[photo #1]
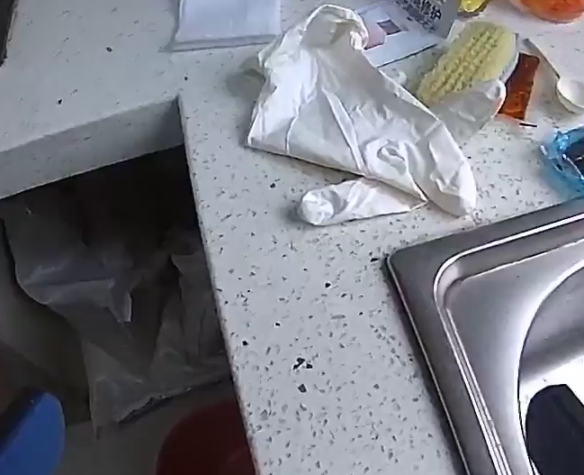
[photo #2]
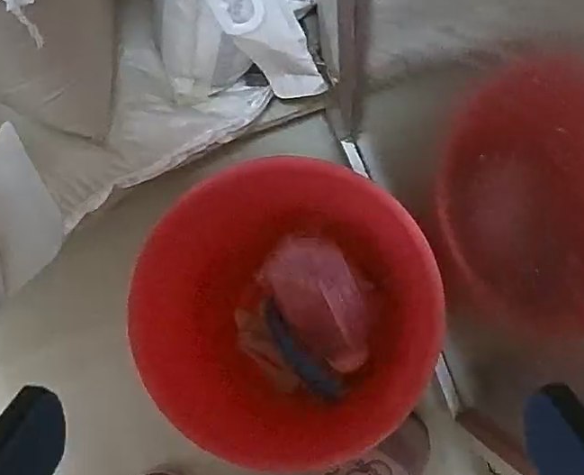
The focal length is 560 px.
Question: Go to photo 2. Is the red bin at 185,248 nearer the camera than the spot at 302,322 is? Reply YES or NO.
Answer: YES

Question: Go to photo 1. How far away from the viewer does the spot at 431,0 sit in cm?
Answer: Roughly 33.7 cm.

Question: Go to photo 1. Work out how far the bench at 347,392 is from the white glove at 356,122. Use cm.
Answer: Straight line: 14.4 cm.

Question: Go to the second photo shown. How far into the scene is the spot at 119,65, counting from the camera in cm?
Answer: About 48.1 cm.

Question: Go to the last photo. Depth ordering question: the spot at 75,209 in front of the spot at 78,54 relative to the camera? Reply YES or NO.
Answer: NO

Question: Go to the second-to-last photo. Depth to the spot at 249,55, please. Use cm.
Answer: That's 35.1 cm.

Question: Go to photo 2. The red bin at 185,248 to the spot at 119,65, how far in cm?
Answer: Just about 19.6 cm.

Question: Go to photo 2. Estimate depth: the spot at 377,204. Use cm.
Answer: 38.0 cm, roughly.

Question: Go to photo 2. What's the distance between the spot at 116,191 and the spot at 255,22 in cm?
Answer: About 21.4 cm apart.

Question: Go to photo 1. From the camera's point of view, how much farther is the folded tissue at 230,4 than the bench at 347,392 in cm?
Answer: Roughly 13.4 cm.

